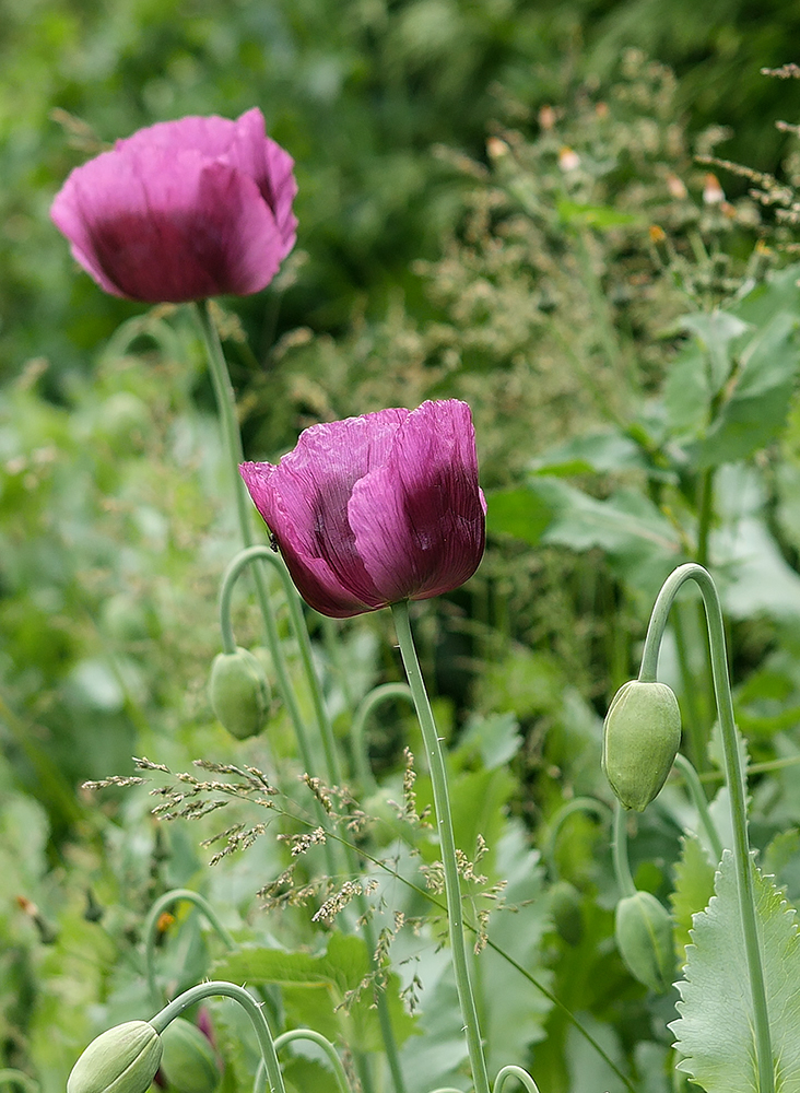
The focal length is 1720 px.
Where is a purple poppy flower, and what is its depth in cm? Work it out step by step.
Pixel: (376, 506)
Opposite edges: (278, 541), (477, 471)
Apparent size = sqrt((477 - 278)^2 + (541 - 471)^2) = 211 px
True size ≈ 5.6 cm
Depth = focal length * true size / apparent size = 1720 * 5.6 / 211 = 45.6 cm
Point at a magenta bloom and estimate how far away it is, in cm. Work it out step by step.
Pixel: (181, 210)
Opposite edges: (63, 232), (295, 190)
Apparent size = sqrt((295 - 63)^2 + (232 - 190)^2) = 236 px
True size ≈ 8.0 cm
Depth = focal length * true size / apparent size = 1720 * 8.0 / 236 = 58.3 cm
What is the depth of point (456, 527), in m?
0.46
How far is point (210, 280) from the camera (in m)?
0.59
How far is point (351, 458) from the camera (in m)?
0.46
